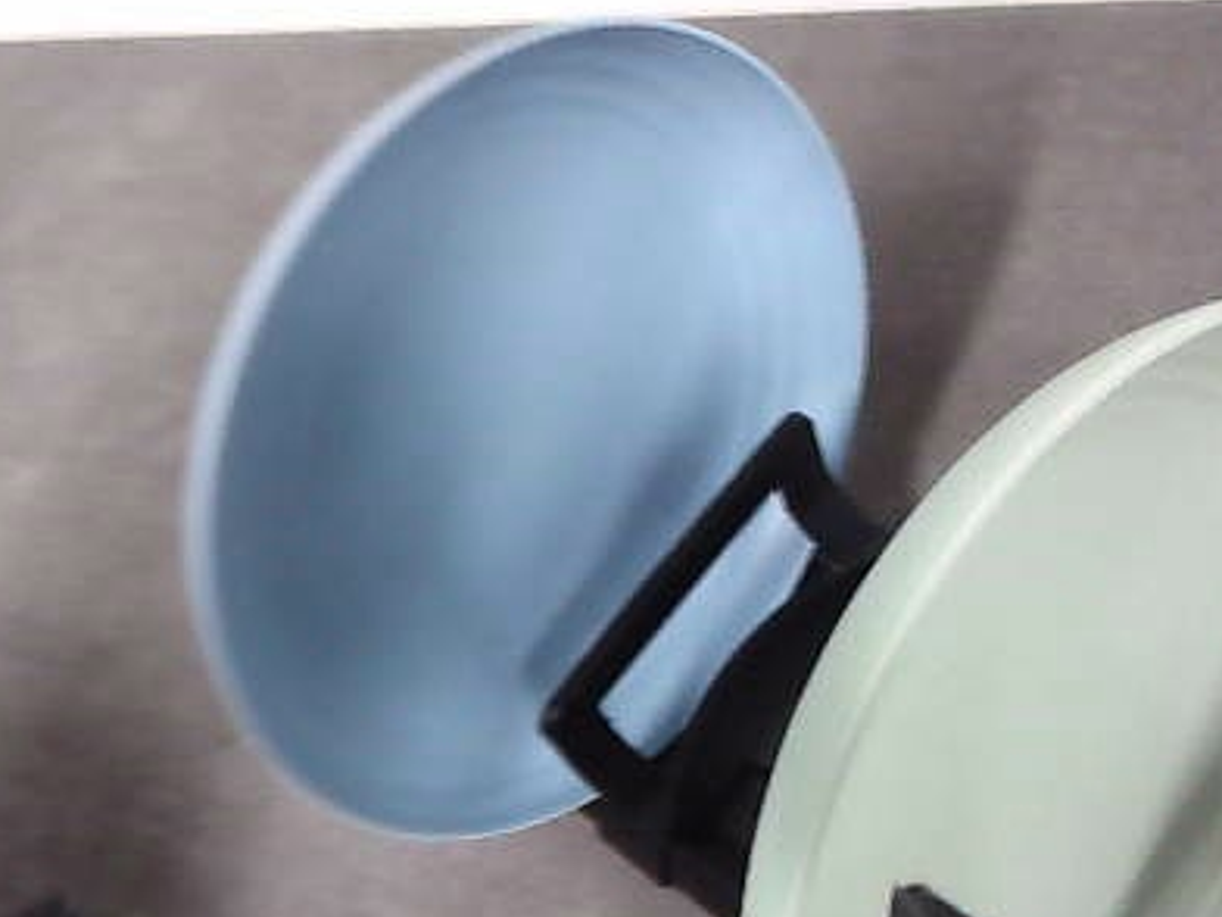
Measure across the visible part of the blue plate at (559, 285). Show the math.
Real size ≈ 19.0 cm
Opposite edges: (259, 740), (763, 70)
Size in the image = √((763 − 259)² + (740 − 70)²) = 838 px
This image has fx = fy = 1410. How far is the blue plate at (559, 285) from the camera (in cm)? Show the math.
Distance = focal length × real size ÷ size in the image = 1410 × 19.0 ÷ 838 = 32.0 cm
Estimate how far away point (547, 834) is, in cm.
41.4
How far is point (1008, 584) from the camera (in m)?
0.249
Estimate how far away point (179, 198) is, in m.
0.583
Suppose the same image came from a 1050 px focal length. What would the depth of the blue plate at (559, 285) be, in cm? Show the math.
Distance = focal length × real size ÷ size in the image = 1050 × 19.0 ÷ 838 = 23.8 cm
